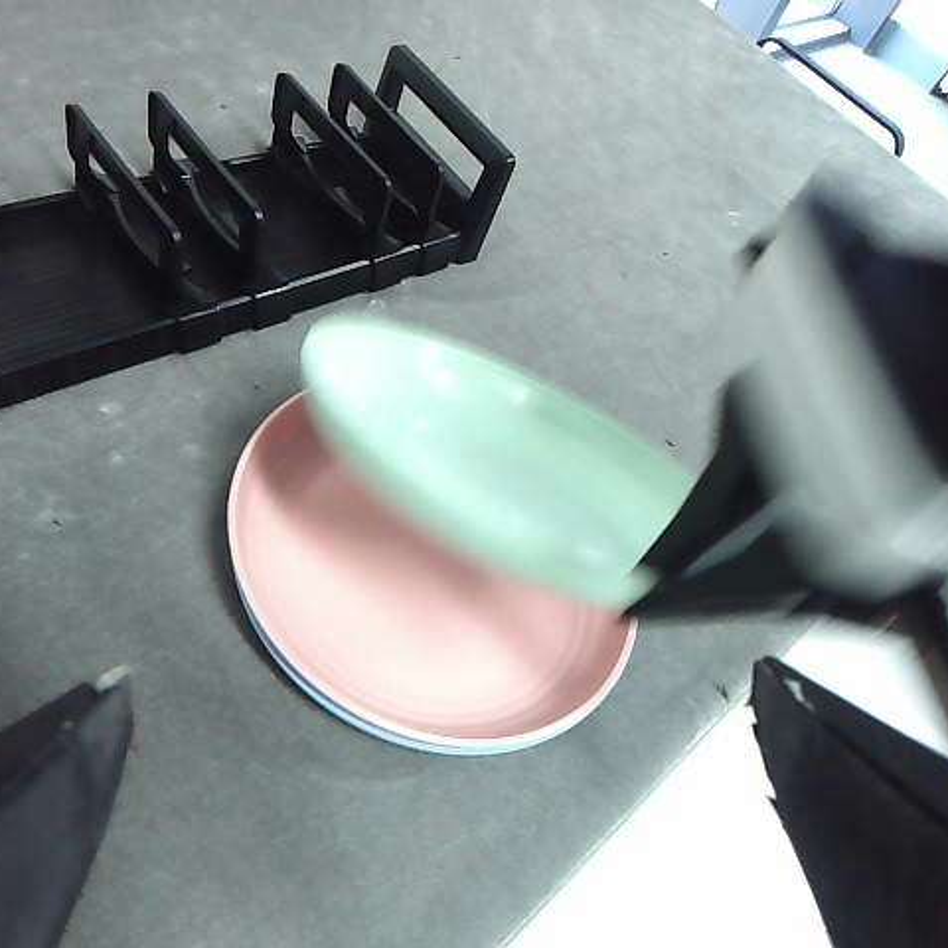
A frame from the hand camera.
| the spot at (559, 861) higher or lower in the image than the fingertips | Lower. |
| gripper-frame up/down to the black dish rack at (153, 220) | 3 cm up. |
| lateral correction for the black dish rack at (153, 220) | 14 cm to the left. |
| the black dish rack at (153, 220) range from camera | 43 cm. |
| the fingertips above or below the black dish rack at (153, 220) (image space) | Below. |
